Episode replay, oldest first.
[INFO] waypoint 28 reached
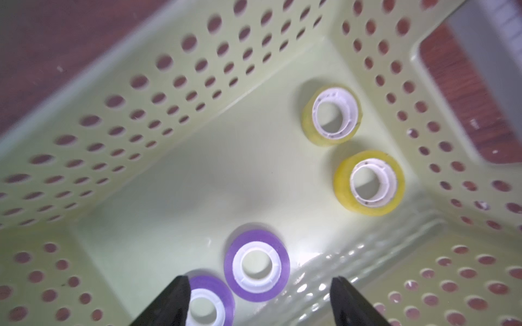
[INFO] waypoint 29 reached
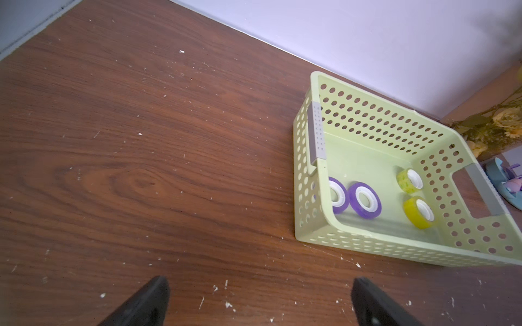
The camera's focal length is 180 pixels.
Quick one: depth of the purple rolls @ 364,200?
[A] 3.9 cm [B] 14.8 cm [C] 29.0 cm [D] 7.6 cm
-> [C]
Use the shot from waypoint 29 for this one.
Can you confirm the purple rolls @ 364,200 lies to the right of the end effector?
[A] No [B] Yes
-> [B]
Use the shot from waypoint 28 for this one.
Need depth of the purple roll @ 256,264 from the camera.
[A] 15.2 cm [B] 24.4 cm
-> [A]
